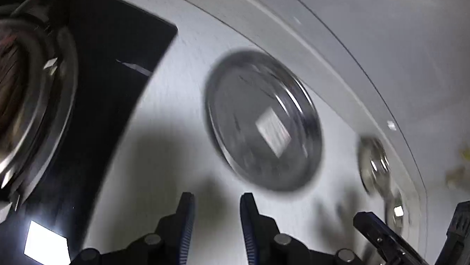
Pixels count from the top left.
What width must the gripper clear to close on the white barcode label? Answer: 0.05 meters
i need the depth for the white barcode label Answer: 0.25 meters
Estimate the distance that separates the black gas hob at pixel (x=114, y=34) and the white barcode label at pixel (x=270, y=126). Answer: 0.20 meters
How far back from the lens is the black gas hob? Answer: 0.18 meters
